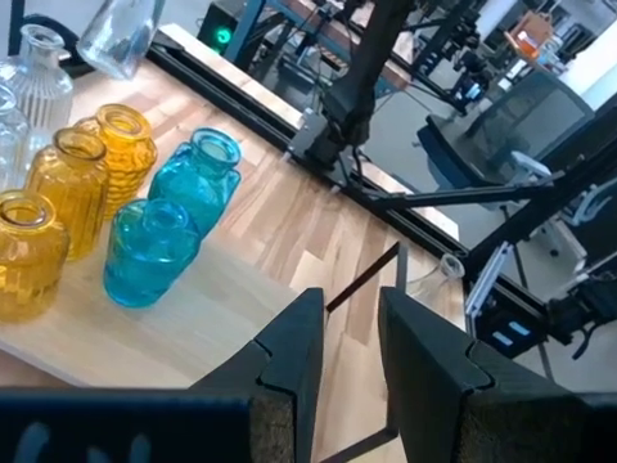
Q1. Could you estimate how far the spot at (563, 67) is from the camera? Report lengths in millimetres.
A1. Approximately 4251 mm.

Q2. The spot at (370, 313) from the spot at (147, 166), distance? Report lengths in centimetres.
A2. That's roughly 37.1 cm.

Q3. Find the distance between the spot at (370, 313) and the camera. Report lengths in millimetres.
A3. 606 mm.

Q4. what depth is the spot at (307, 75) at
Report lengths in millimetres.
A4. It's about 2477 mm away.

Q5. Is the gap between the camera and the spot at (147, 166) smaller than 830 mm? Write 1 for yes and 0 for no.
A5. 1

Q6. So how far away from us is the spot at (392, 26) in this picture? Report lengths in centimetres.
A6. About 57.4 cm from the camera.

